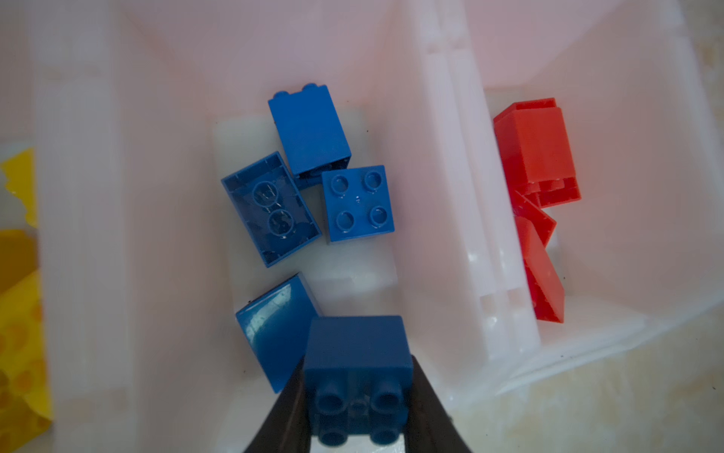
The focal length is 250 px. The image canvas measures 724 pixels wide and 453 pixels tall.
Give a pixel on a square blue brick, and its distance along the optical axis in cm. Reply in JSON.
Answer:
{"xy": [355, 341], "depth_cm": 8.2}

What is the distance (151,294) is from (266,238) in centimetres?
5.6

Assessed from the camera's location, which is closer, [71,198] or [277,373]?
[71,198]

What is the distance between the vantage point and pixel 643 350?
18.2 centimetres

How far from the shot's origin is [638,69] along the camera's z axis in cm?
12.6

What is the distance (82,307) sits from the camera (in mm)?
68

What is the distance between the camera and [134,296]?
71mm

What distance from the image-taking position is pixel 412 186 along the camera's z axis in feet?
0.39

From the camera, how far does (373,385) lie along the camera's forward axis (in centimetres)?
7.5

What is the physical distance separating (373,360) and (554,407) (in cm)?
17.3

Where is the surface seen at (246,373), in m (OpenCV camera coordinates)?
(-0.061, 0.077, 0.138)

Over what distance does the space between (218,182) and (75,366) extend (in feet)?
0.33

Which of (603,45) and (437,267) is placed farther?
(603,45)

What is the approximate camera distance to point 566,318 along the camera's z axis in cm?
14.2

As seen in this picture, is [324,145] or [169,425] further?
[324,145]

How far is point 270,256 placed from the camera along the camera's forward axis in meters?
0.13

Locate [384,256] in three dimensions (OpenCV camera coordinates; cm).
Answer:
(1.7, 2.1, 16.0)

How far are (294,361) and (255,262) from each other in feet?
0.20
